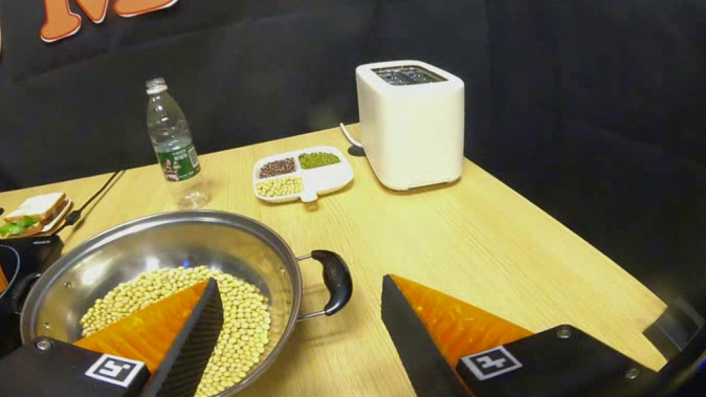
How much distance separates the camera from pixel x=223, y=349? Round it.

Its depth is about 10 inches.

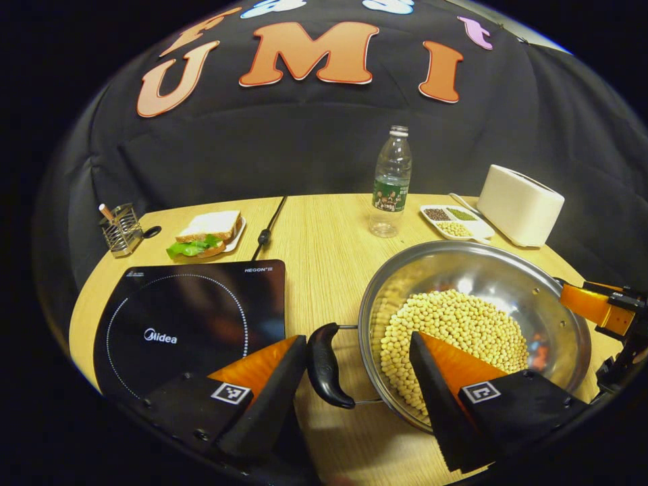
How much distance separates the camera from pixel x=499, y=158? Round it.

Its depth is about 21 inches.

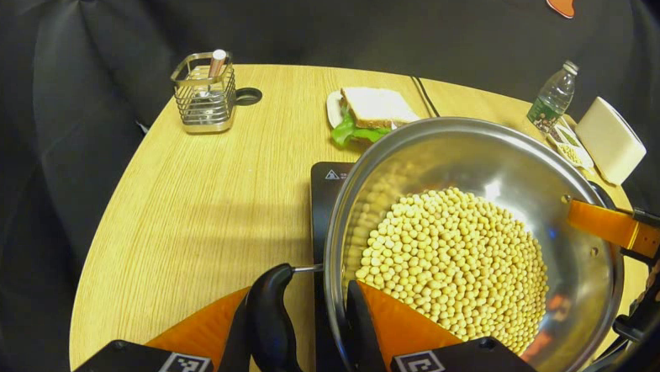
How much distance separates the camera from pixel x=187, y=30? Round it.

Its depth is about 18 inches.

